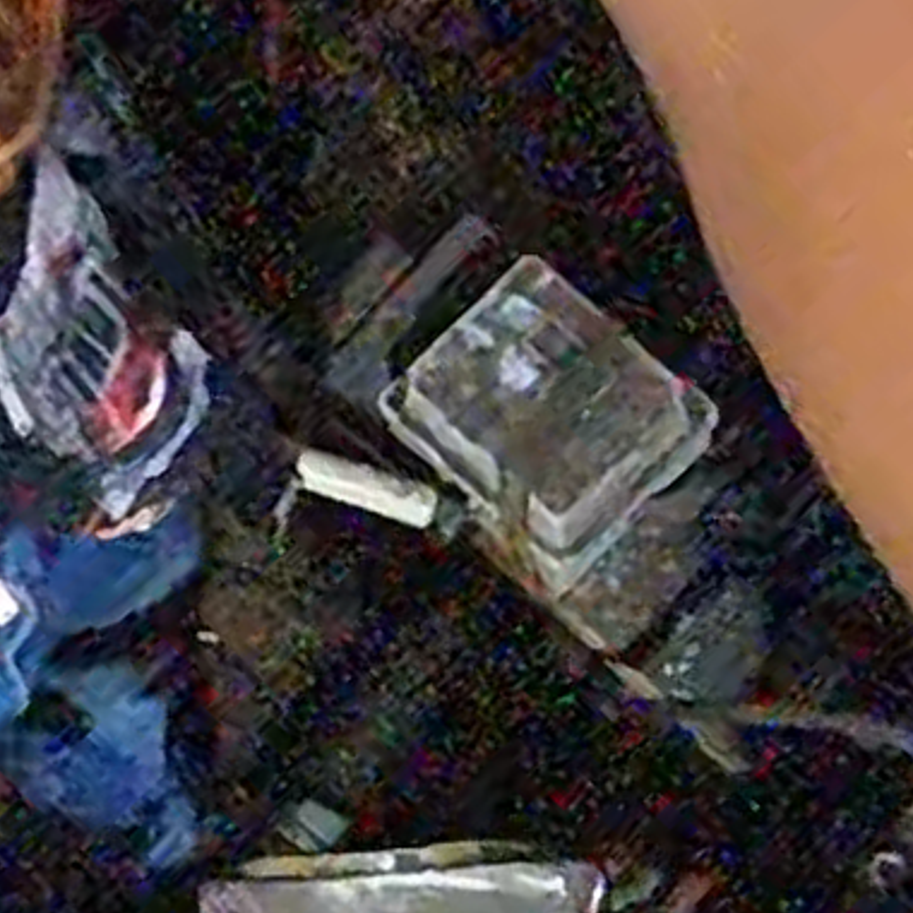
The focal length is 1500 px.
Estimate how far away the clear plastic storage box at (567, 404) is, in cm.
70.4
